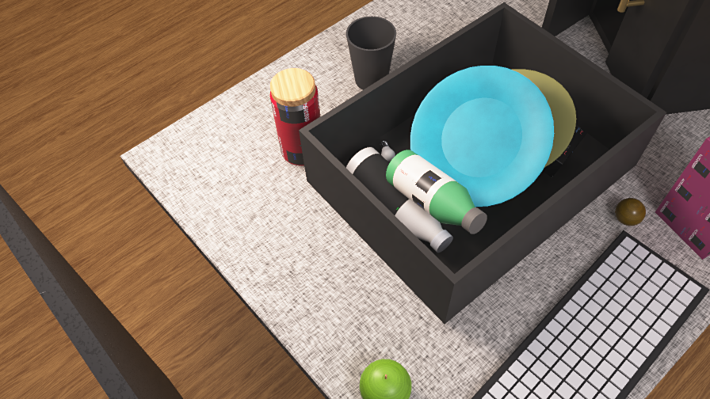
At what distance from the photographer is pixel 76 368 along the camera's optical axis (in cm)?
163.0

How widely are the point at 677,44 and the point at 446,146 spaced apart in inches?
13.89

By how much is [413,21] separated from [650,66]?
41.2 centimetres

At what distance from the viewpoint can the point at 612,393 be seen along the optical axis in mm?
751

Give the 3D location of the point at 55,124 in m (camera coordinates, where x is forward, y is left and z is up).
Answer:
(2.091, 0.992, 0.248)

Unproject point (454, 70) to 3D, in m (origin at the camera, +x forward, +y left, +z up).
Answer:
(1.008, -0.159, 0.207)

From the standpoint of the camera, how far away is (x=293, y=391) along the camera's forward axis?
1.58 meters

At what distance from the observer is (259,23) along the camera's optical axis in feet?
7.68

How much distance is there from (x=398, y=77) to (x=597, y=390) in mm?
491

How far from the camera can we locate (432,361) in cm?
79.6

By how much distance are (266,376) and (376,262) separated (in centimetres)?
85.6

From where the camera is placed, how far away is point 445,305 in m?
0.78

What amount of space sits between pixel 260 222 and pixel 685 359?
1.25m

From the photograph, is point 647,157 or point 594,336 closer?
point 594,336

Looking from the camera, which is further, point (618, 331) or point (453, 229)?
point (453, 229)

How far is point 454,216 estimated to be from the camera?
769mm

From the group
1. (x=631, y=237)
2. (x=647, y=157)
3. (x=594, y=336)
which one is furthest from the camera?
(x=647, y=157)

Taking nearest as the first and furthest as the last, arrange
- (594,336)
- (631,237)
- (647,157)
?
1. (594,336)
2. (631,237)
3. (647,157)

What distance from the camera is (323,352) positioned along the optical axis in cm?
80.6

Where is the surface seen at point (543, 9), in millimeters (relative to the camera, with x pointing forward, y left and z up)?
(1154, -346, 349)

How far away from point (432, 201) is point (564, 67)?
0.34 meters

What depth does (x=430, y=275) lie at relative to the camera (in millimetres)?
765

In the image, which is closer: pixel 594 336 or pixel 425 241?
pixel 594 336
